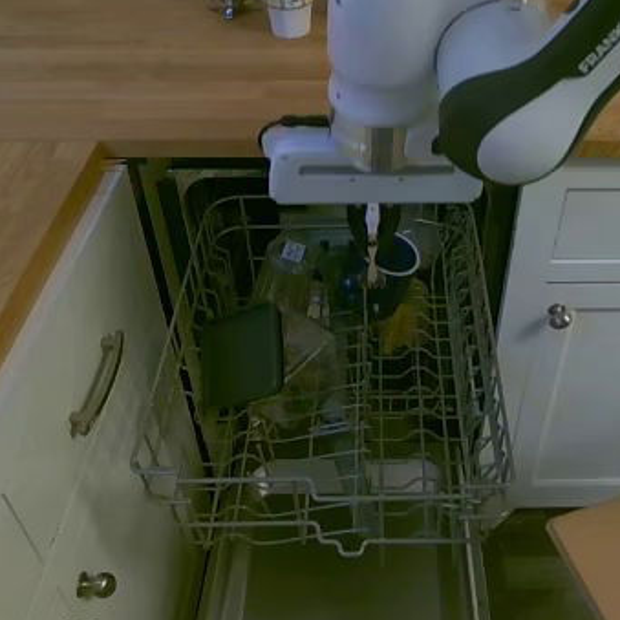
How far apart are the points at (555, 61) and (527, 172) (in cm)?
8.3
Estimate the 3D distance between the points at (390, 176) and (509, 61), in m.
0.21
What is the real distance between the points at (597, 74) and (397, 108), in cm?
16.6
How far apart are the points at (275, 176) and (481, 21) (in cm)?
24.0
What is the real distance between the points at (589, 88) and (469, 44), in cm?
9.5
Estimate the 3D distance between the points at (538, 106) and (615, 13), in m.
0.07
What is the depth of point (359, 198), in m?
0.69
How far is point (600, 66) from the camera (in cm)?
45.7
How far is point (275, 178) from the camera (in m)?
0.66
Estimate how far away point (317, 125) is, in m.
0.63
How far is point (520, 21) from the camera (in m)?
0.52
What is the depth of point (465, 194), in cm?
68.3
